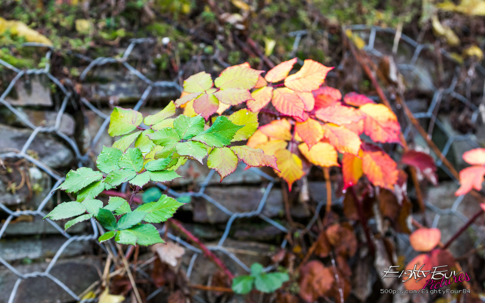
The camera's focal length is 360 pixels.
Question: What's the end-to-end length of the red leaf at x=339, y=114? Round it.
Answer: My estimate is 6 cm.

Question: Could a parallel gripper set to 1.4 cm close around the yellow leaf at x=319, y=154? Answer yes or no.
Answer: no

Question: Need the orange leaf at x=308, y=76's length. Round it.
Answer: Around 5 cm, longest side.

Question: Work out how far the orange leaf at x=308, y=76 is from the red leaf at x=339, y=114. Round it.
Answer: Just about 6 cm.

